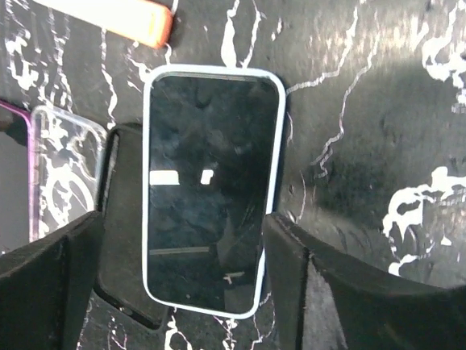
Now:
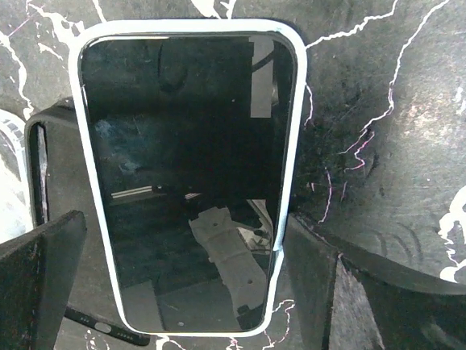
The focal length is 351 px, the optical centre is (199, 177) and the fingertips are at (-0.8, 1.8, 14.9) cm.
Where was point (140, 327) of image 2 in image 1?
[160, 297]
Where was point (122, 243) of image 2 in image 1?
[155, 228]
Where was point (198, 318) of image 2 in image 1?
[202, 294]
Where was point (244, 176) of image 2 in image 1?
[243, 176]
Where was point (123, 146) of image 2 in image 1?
[167, 149]
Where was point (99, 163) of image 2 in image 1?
[150, 160]
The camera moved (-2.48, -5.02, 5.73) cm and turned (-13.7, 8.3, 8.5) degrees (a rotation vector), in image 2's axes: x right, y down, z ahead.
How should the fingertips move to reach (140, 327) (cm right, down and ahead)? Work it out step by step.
In image 1: (160, 297)
Lens distortion: small
Without the rotation = (160, 297) rotated by (13.7, -8.3, -8.5) degrees = (123, 219)
Shift in y = 219 − 327 = -108 px
Pixels from centre = 219 − 177 = 42 px
Depth = (focal length × move down − pixels from centre × move ahead) / shift = (351 × (-5.02) − 42 × 5.73) / (-108) = (-1762.02 − 240.66) / (-108) = -2002.68 / (-108) = 18.5 cm
Right of the camera = (x − centre x) × depth / focal length = (140 − 199) × 18.5 / 351 = -3.1 cm
Down from the camera = (y − centre y) × depth / focal length = (327 − 177) × 18.5 / 351 = 7.9 cm
From the fingertips = (right, down, depth) − fingertips = (-3.1, 7.9, 18.5) − (-0.8, 1.8, 14.9) = (-2.3, 6.1, 3.6) cm
Between the fingers? no
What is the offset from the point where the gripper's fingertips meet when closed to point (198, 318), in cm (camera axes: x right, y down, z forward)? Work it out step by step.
In image 1: (202, 294)
Lens distortion: small
Without the rotation = (202, 294) rotated by (13.7, -8.3, -8.5) degrees = (162, 209)
Shift in y = 209 − 318 = -109 px
Pixels from centre = 209 − 177 = 32 px
Depth = (focal length × move down − pixels from centre × move ahead) / shift = (351 × (-5.02) − 32 × 5.73) / (-109) = (-1762.02 − 183.36) / (-109) = -1945.38 / (-109) = 17.8 cm
Right of the camera = (x − centre x) × depth / focal length = (198 − 199) × 17.8 / 351 = -0.1 cm
Down from the camera = (y − centre y) × depth / focal length = (318 − 177) × 17.8 / 351 = 7.2 cm
From the fingertips = (right, down, depth) − fingertips = (-0.1, 7.2, 17.8) − (-0.8, 1.8, 14.9) = (0.7, 5.4, 2.9) cm
Between the fingers? no
